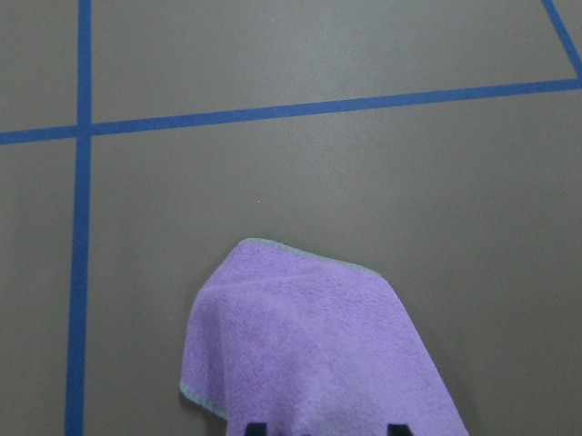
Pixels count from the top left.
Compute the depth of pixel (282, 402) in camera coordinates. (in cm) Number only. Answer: 19
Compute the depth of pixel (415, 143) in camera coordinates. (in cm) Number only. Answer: 31
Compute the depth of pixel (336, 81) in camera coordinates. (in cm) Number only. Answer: 33
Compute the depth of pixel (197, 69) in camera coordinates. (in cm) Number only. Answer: 32
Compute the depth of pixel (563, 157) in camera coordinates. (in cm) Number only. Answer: 31
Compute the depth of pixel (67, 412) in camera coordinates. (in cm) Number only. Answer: 24
